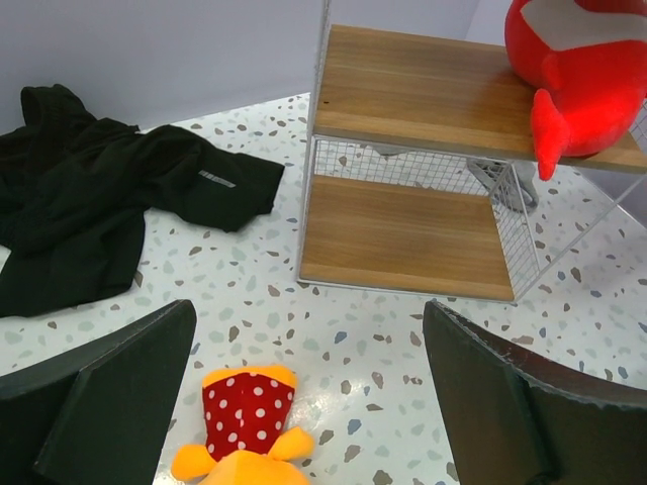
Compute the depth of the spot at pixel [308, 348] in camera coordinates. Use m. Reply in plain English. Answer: The estimated depth of the spot at pixel [308, 348] from the camera is 0.473 m.
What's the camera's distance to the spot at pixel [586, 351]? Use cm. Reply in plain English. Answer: From the lens, the spot at pixel [586, 351] is about 51.0 cm away.
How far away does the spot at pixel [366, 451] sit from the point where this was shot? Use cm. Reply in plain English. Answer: The spot at pixel [366, 451] lies at roughly 41.4 cm from the camera.
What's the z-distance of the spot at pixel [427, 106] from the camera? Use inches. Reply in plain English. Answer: The spot at pixel [427, 106] has a depth from the camera of 14.0 in.
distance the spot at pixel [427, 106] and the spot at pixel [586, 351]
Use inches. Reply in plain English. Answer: Measured point to point, the spot at pixel [427, 106] and the spot at pixel [586, 351] are 15.5 in apart.
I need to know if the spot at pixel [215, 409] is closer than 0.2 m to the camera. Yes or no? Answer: no
